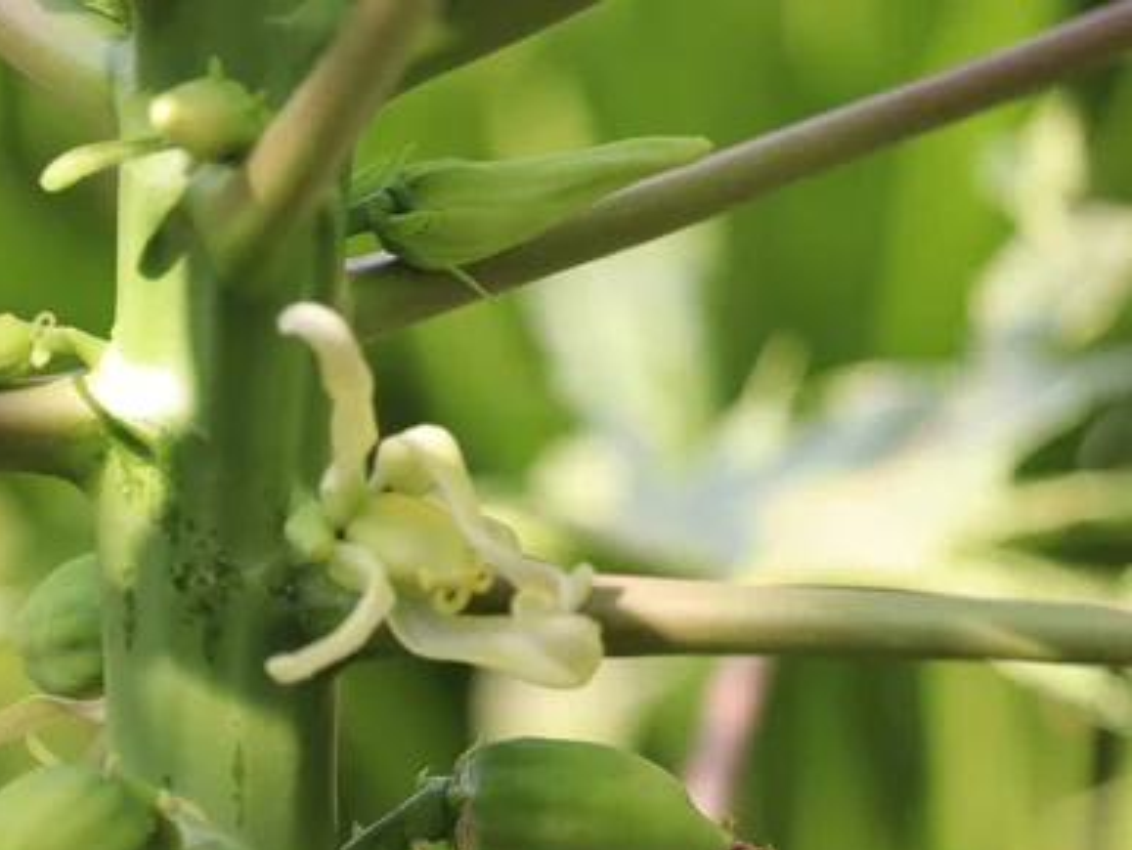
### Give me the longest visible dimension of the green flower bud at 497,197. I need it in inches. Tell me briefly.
Roughly 2.6 inches at its longest.

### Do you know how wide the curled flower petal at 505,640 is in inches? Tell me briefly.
Looks like 0.5 inches.

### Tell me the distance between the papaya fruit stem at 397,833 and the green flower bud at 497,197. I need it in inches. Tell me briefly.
Roughly 4.8 inches in a straight line.

